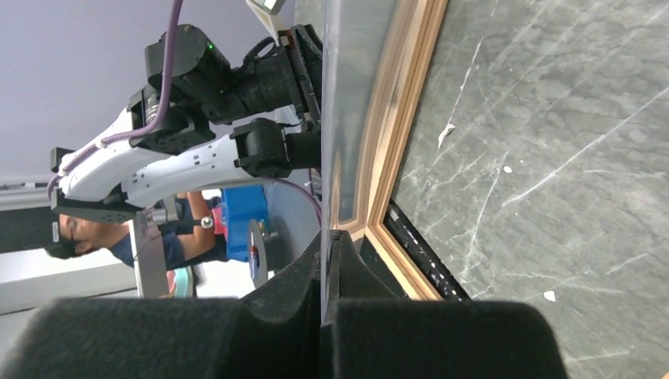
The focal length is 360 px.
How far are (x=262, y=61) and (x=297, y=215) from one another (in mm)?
480

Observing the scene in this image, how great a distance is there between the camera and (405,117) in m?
0.41

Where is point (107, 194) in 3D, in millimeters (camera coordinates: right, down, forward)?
(-310, 7, 506)

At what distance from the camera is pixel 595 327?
24.9 centimetres

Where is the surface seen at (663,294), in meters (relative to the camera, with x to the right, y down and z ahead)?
(0.200, 0.064, 0.211)

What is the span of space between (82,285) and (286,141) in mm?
3474

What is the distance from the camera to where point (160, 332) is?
3.2cm

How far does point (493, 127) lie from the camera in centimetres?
31.5

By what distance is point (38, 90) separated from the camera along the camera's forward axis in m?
0.70

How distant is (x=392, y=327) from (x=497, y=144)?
316mm

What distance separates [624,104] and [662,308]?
0.13 m

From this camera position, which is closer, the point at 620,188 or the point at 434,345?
the point at 434,345

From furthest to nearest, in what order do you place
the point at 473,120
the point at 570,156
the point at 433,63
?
the point at 433,63 > the point at 473,120 > the point at 570,156

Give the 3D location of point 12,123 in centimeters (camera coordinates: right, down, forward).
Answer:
(-62.2, -12.8, 72.2)

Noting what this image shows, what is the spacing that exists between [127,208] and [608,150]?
59.4 centimetres

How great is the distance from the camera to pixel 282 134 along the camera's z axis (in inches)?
23.18

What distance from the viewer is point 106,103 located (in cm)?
75.1

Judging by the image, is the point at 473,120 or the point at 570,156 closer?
the point at 570,156

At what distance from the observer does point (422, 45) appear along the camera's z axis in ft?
1.23

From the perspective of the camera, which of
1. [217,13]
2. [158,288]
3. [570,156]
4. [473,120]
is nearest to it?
[570,156]

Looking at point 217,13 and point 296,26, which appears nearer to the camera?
point 296,26

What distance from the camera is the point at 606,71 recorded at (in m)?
0.23

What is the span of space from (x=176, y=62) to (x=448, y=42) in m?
0.26
